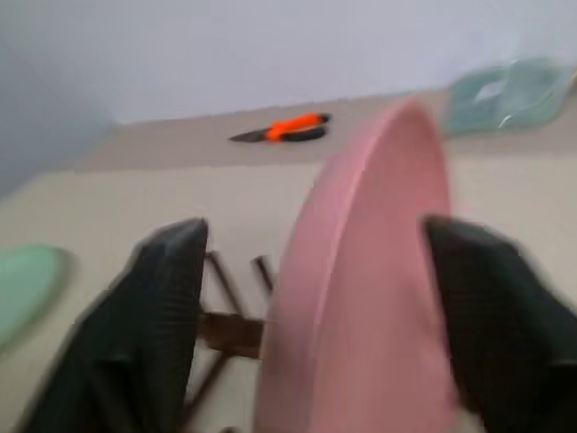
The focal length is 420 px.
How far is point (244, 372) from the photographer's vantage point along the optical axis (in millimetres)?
311

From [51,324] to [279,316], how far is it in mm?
413

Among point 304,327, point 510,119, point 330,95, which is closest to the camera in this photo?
point 304,327

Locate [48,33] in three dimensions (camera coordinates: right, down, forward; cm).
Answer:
(-48.5, -37.0, 81.6)

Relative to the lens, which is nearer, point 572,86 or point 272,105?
point 572,86

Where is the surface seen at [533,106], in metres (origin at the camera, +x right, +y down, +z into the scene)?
(0.267, -0.120, 0.461)

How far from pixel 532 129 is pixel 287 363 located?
476 millimetres

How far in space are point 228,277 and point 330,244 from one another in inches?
12.34

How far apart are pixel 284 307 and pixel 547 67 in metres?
0.543

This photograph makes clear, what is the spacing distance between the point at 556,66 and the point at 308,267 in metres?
0.540

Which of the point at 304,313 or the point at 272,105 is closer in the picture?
the point at 304,313

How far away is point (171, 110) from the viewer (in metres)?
0.830

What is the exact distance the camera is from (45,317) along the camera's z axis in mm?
427

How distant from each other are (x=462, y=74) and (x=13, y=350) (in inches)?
25.05

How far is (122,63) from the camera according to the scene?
80.2cm

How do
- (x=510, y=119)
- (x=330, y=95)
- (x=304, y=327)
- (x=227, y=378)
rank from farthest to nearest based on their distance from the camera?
(x=330, y=95), (x=510, y=119), (x=227, y=378), (x=304, y=327)

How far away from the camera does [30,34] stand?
832 millimetres

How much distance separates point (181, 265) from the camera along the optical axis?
0.080m

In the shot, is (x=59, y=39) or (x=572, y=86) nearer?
(x=572, y=86)

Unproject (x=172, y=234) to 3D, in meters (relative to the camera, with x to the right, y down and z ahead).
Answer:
(-0.024, 0.004, 0.086)

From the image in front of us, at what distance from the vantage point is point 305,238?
0.307 feet

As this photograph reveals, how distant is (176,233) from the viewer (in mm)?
86

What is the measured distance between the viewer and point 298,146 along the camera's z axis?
0.601 metres
